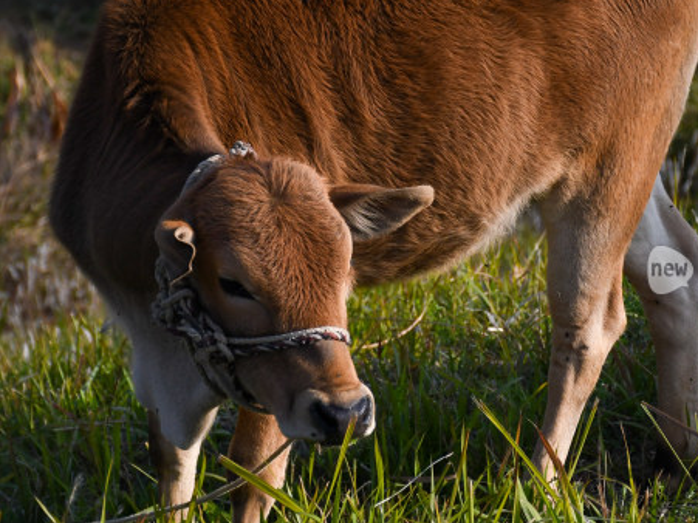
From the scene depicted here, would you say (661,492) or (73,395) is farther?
(73,395)

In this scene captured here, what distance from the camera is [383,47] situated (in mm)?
7126

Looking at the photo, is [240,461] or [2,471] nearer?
[240,461]

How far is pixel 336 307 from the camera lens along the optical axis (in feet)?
18.4

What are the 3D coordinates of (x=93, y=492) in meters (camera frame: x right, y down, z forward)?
(-0.77, 0.70, 8.12)

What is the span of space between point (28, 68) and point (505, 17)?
27.8 ft

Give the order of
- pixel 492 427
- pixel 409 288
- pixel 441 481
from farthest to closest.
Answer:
pixel 409 288, pixel 492 427, pixel 441 481

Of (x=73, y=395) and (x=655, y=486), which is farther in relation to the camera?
(x=73, y=395)

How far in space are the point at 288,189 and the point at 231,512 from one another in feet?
6.16

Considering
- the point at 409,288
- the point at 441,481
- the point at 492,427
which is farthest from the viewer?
the point at 409,288

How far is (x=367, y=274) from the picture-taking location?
23.9 feet

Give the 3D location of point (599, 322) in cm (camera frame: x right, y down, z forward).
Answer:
(75, 18, 803)

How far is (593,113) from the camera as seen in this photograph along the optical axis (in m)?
7.58

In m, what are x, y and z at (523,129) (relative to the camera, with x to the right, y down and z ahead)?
(0.48, -0.36, 7.40)

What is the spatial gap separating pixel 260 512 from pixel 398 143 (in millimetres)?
1057

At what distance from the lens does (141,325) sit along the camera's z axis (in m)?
6.60

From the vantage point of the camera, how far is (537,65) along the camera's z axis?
24.3ft

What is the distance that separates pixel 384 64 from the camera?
7.12 metres

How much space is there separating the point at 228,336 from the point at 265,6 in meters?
1.59

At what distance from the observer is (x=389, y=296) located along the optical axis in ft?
31.8

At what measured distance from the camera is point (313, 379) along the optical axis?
5375mm

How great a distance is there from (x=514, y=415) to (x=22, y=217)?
20.8 feet

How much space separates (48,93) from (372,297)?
19.0 feet
